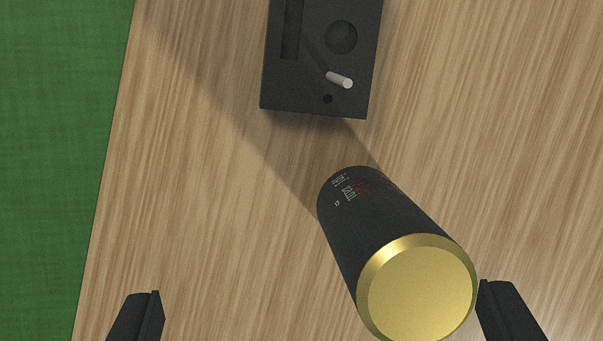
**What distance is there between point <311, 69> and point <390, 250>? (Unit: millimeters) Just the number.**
132

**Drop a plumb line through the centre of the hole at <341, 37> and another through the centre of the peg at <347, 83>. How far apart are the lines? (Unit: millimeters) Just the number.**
22

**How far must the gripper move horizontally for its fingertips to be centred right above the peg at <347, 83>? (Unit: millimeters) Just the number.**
52

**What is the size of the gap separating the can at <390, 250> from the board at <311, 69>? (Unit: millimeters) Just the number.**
31

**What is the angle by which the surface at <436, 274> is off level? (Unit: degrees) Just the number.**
0

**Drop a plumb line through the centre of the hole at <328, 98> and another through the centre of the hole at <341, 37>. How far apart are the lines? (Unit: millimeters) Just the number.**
36

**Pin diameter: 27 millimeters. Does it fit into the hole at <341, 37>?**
nope

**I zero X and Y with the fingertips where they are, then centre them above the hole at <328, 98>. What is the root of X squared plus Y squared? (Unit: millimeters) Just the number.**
42

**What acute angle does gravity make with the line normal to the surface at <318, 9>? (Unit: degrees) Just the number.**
0

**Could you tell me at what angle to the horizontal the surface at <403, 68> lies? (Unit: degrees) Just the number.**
0

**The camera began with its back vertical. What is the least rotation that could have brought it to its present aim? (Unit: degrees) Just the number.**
75

